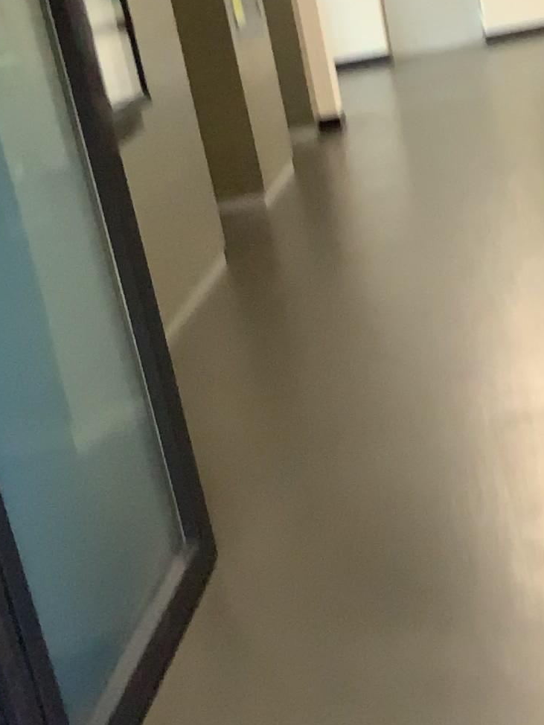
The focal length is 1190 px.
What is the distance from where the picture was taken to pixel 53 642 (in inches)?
84.1

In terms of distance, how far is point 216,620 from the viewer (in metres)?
2.61

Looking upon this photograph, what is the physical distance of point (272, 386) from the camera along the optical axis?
3.91 m

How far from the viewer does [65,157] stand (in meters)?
2.40

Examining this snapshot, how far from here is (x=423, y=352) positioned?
3.90 m

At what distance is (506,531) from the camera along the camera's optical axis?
2706 mm

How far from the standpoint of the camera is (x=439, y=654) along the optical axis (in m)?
2.32

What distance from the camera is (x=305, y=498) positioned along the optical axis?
3.09 m

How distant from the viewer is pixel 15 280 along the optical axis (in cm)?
212

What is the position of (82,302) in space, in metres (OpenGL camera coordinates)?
(-0.38, 0.12, -2.42)

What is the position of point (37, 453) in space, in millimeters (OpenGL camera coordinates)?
(-411, -159, -2135)
